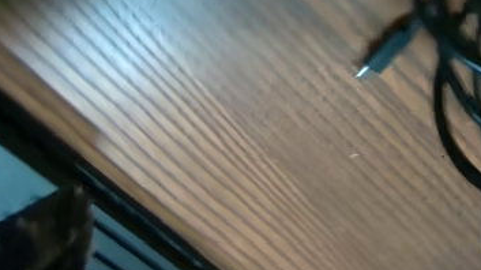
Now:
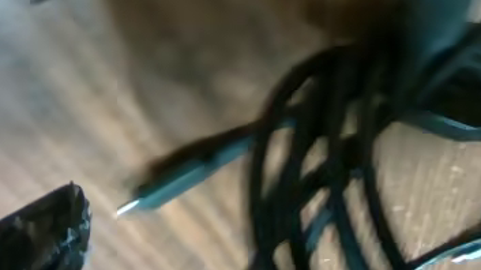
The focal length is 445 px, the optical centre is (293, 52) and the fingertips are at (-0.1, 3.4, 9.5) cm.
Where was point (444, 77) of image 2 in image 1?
out of view
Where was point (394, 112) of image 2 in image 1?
out of view
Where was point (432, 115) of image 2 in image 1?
out of view
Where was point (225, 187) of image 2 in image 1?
[423, 54]
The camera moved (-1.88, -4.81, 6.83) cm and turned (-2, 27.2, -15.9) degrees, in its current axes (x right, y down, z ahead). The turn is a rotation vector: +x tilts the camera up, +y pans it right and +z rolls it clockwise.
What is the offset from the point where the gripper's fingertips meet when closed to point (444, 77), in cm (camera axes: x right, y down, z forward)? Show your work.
In image 1: out of view, so can't triangulate
Depth by eye ≈ 11.4 cm
Right of the camera = (x - centre x) * depth / focal length = (444 - 293) * 11.4 / 445 = 3.9 cm
Down from the camera = (y - centre y) * depth / focal length = (77 - 52) * 11.4 / 445 = 0.6 cm
Offset = (right, down, depth) - fingertips = (3.9, 0.6, 11.4) - (-0.1, 3.4, 9.5) = (4.0, -2.8, 1.9) cm
Between the fingers? no
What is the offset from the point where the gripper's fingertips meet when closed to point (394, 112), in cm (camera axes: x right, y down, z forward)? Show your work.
In image 1: out of view, so can't triangulate
Depth by eye ≈ 11.4 cm
Right of the camera = (x - centre x) * depth / focal length = (394 - 293) * 11.4 / 445 = 2.6 cm
Down from the camera = (y - centre y) * depth / focal length = (112 - 52) * 11.4 / 445 = 1.5 cm
Offset = (right, down, depth) - fingertips = (2.6, 1.5, 11.4) - (-0.1, 3.4, 9.5) = (2.7, -1.9, 1.9) cm
Between the fingers? no
